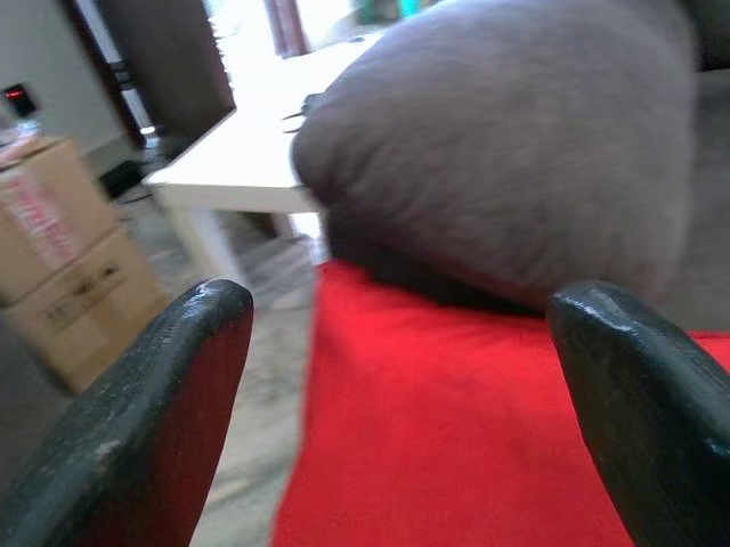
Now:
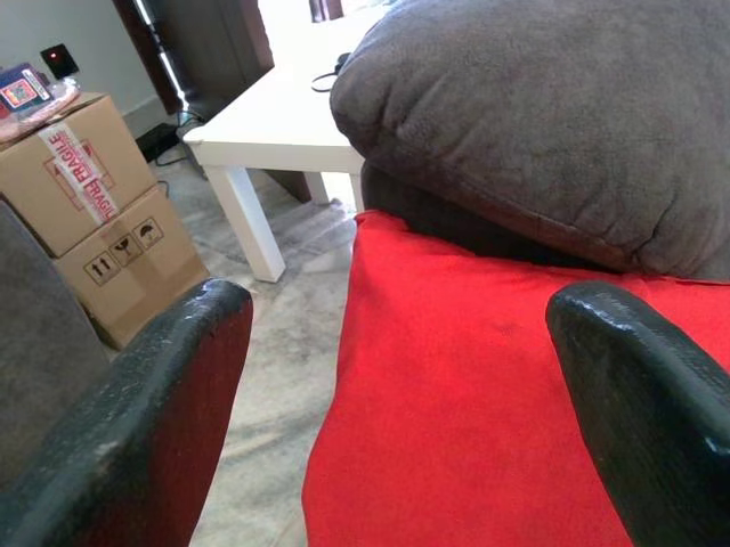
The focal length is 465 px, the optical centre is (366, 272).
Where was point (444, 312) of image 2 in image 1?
[403, 368]
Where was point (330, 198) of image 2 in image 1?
[299, 234]
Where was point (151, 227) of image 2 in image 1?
[113, 269]
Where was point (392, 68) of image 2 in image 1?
[346, 131]
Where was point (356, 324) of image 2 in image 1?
[318, 378]
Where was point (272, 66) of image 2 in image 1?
[233, 107]
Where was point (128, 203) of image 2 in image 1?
[88, 246]
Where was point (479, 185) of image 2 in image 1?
[433, 242]
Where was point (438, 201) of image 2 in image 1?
[395, 254]
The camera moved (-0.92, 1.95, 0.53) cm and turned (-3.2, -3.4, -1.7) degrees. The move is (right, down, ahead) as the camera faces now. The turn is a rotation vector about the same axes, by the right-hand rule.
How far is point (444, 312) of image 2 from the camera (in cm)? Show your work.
In image 1: (403, 368)
Lens distortion: small
Without the rotation = (403, 368) rotated by (3.2, 3.4, 1.7) degrees = (428, 343)
Shift in y = 343 - 312 = 31 px
Pixels from centre = 343 - 272 = 71 px
Depth = (focal length * move down - pixels from centre * move ahead) / shift = (465 * 1.95 - 71 * 0.53) / 31 = (906.75 - 37.63) / 31 = 869.12 / 31 = 28.0 cm
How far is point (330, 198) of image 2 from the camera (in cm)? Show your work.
In image 1: (299, 234)
Lens distortion: small
Without the rotation = (299, 234) rotated by (3.2, 3.4, 1.7) degrees = (328, 206)
Shift in y = 206 - 198 = 8 px, too small to triangulate
Depth by eye: about 113.0 cm
